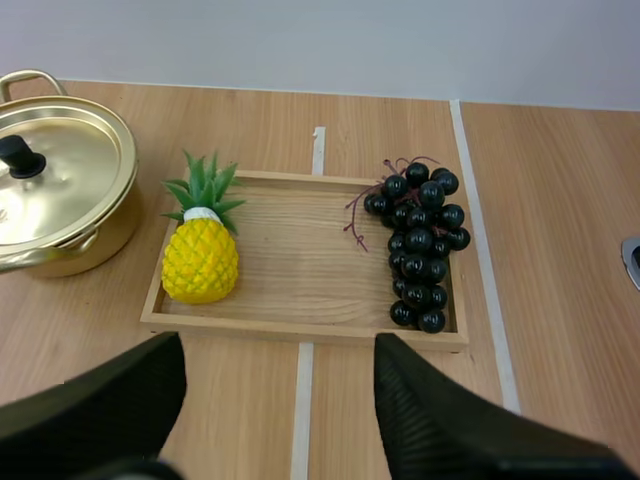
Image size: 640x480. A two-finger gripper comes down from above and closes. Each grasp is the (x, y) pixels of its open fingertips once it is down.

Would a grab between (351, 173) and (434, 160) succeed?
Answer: No

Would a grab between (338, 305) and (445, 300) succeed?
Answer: No

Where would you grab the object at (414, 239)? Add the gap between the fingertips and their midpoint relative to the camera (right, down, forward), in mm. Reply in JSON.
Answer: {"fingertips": [[380, 237], [473, 217]], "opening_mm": 86, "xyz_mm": [90, -14, 332]}

